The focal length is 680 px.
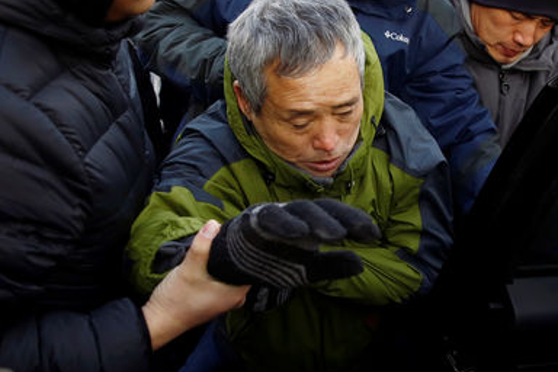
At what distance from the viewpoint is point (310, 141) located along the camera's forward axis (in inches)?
62.7

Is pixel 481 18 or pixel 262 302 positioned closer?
pixel 262 302

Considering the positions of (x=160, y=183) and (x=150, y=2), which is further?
(x=160, y=183)

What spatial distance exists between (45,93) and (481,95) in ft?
4.85

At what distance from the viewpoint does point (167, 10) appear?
2.30 metres

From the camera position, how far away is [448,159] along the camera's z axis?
77.3 inches

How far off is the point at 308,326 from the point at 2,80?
93 cm

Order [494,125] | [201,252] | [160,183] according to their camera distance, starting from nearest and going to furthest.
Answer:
[201,252] < [160,183] < [494,125]

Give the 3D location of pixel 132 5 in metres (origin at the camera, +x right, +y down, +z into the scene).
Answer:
(-0.26, -0.33, 1.29)

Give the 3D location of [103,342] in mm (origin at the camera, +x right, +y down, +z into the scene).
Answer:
(-307, 278, 1249)

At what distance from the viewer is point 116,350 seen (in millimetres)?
1253

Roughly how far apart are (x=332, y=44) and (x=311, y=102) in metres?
0.14

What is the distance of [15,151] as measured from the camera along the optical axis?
3.58 ft

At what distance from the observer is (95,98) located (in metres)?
1.26

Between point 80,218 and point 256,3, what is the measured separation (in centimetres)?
75

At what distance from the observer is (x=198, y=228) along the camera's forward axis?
1.44 metres

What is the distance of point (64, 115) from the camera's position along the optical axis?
1.16 metres

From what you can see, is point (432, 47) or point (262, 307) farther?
point (432, 47)

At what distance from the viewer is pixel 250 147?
165cm

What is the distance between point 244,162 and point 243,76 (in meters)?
0.20

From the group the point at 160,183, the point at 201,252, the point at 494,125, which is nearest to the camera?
the point at 201,252

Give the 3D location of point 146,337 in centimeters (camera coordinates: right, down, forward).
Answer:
(-24, 28, 128)

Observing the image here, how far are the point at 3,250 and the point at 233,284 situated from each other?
386mm
